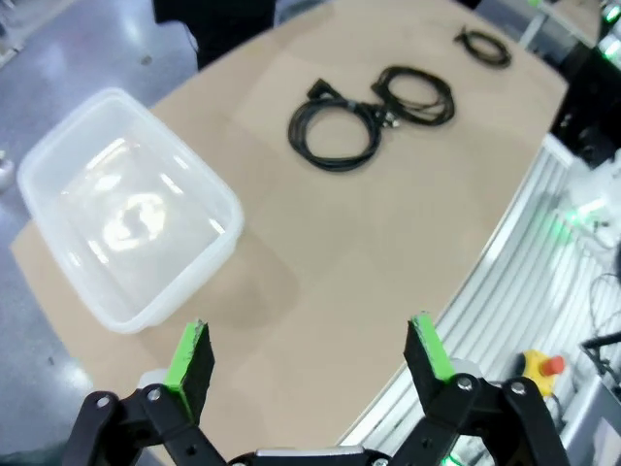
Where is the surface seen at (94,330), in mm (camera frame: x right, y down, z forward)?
(-310, 131, 428)

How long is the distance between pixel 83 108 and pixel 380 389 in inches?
23.47

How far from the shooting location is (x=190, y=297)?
1.503 feet

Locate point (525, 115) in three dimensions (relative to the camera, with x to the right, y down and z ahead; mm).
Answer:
(475, -273, 641)

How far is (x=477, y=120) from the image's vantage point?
615 millimetres

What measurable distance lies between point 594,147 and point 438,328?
207.0 centimetres

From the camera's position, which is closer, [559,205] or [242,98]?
[242,98]

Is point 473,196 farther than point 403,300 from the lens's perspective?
Yes

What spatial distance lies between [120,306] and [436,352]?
1.407ft

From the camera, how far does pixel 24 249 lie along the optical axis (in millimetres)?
456

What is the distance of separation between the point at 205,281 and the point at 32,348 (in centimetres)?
140.1

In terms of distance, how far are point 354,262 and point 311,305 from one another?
8.6 centimetres

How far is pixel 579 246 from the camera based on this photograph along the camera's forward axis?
2.309 feet

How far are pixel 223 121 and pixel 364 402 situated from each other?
1.607 feet

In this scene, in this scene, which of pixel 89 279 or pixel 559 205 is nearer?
pixel 89 279

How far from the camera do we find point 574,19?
96.7 centimetres

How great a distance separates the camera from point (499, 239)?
68.8cm

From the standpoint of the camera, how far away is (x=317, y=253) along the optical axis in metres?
0.496

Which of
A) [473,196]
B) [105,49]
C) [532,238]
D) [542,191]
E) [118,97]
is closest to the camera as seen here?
[118,97]

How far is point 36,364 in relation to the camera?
3.804 ft

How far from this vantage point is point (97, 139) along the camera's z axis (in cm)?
48.3

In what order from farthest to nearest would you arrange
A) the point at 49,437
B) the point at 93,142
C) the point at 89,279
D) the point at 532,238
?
the point at 49,437, the point at 532,238, the point at 93,142, the point at 89,279

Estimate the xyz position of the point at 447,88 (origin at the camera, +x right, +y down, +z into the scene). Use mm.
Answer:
(274, -299, 620)
